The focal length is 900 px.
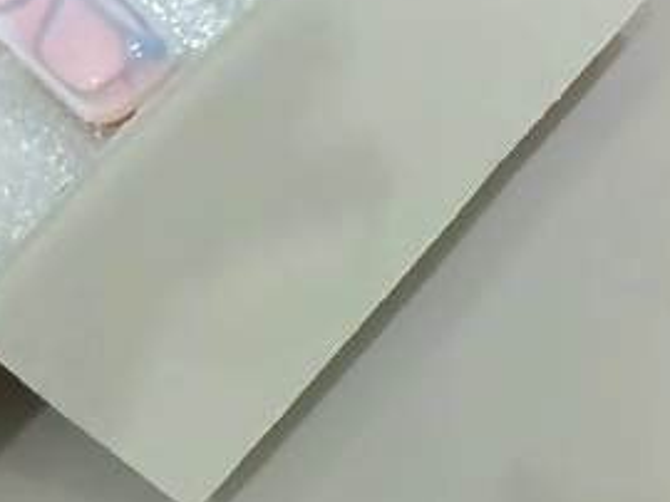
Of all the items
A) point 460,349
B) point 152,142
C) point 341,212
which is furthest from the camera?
point 460,349

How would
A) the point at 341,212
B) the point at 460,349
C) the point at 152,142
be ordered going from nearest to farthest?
the point at 152,142 < the point at 341,212 < the point at 460,349

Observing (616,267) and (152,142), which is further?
(616,267)

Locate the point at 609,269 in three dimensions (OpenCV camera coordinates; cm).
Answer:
(13.0, 0.7, 41.4)

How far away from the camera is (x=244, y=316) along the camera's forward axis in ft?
1.173

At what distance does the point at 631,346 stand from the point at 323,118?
17.8 cm

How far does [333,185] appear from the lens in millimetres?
368

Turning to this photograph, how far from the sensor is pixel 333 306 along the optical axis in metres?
0.375

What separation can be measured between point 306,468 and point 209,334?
0.081m

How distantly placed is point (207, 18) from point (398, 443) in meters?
0.229

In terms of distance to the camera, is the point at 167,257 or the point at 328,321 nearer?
the point at 167,257

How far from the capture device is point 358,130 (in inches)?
14.56

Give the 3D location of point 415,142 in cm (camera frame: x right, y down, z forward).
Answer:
(3.4, -4.7, 38.2)

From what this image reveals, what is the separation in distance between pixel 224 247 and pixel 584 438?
0.183 metres

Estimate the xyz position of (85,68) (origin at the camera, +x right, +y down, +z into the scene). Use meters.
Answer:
(-0.125, -0.094, 0.437)

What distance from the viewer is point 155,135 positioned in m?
0.331

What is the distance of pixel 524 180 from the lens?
428mm

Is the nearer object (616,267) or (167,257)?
(167,257)

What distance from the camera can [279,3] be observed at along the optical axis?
34.7 cm

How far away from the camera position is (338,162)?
0.368 m

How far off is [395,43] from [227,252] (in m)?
0.113

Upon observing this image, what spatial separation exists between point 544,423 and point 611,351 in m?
0.048

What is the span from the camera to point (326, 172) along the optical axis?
14.37 inches
